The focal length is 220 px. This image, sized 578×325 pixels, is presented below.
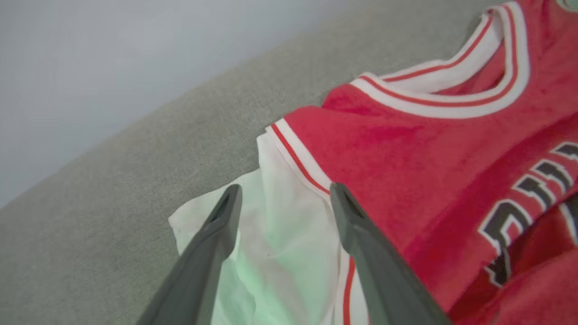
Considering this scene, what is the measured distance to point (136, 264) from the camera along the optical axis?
0.170 metres

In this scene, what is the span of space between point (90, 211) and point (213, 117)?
134 millimetres

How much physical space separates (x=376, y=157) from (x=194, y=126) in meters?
0.164

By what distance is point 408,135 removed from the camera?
186 millimetres

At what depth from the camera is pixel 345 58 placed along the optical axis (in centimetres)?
21.9

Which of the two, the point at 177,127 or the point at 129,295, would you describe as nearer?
the point at 129,295

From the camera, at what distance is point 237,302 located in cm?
15.1

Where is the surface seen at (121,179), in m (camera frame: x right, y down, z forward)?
(-0.147, 0.020, 0.196)

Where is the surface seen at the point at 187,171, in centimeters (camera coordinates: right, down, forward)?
(-8.7, 1.3, 19.3)

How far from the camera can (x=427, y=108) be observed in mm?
191

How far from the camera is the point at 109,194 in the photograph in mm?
192

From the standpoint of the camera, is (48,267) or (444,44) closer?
(48,267)

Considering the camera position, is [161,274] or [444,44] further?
[444,44]

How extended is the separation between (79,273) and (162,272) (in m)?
0.074

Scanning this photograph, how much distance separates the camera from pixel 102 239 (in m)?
0.179

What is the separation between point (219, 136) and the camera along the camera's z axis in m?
0.202

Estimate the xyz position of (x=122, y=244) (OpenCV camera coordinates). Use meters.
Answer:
(-0.133, 0.071, 0.176)

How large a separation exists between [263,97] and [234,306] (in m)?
0.171

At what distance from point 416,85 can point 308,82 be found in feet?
0.335

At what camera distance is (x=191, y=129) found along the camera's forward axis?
207 millimetres

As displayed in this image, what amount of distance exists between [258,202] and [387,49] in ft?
0.635
